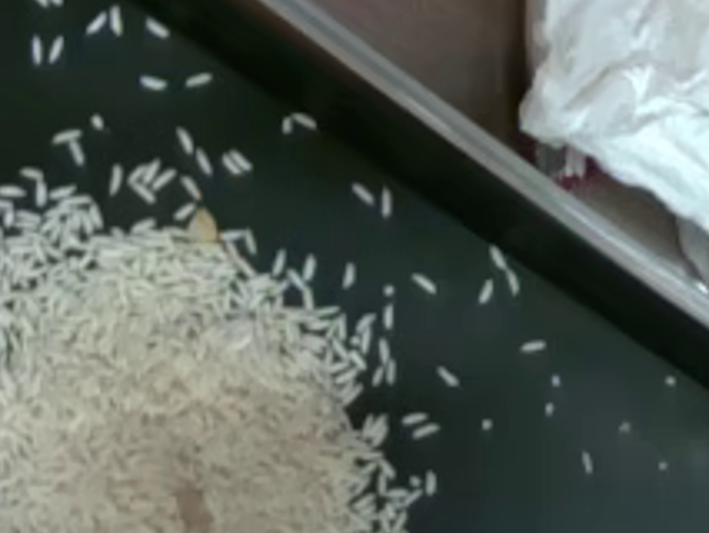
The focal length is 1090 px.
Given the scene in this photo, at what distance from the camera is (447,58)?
0.956 feet

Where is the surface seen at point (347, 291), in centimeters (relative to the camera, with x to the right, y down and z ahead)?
(0.0, 0.7, 28.8)

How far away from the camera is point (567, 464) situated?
28.4 cm

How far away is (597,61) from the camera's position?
21.6cm

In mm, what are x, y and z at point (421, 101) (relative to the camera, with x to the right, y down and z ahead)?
(13, -30, 201)

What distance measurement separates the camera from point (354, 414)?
0.286 metres

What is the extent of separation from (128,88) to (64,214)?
35 millimetres

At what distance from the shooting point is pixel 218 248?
28.9 centimetres

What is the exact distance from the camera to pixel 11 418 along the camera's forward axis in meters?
0.290

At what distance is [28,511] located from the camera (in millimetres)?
289

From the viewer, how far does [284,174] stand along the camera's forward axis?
0.289 metres

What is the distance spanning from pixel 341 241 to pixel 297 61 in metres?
0.046

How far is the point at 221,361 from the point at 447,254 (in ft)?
0.205

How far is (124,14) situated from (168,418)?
0.101 metres

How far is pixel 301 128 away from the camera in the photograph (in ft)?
0.951

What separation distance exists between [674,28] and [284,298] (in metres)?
0.121

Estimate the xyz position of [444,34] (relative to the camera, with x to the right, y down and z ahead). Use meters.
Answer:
(0.024, -0.061, 0.292)

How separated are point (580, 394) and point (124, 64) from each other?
0.468 feet
